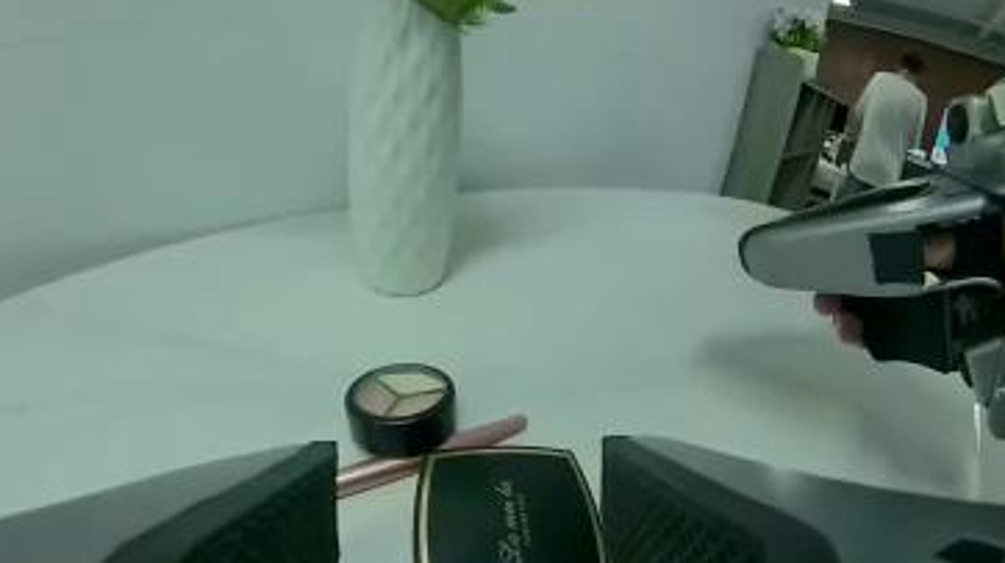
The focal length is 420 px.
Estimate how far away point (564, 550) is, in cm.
12.2
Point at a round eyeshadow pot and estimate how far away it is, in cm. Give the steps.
Pixel: (401, 406)
Endpoints: (345, 411), (456, 411)
Span in pixels = 456 - 345 = 111 px
True span: about 4.7 cm
Distance = focal length * true span / span in pixels = 420 * 4.7 / 111 = 17.8 cm
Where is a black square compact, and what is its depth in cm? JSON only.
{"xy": [512, 533], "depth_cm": 12.7}
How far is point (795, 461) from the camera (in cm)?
16.8
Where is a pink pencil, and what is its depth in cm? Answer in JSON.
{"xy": [501, 431], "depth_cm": 18.4}
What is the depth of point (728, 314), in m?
0.288
